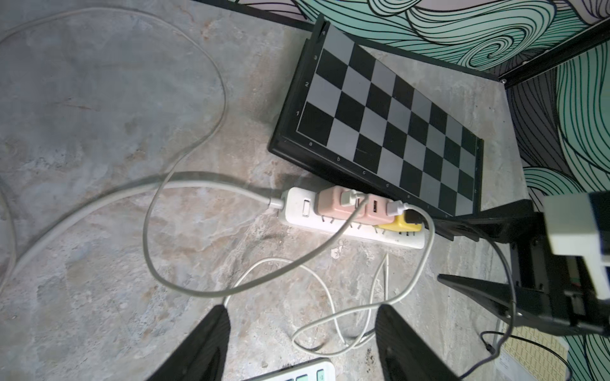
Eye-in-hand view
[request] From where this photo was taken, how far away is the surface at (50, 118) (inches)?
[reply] 7.7 in.
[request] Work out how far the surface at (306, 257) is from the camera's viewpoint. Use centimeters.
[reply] 24.3 cm.
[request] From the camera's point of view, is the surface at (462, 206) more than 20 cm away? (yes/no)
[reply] Yes.
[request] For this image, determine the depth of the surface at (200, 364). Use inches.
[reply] 2.7 in.
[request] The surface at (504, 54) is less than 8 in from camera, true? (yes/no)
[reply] No.
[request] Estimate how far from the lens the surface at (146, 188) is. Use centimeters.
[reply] 21.3 cm.
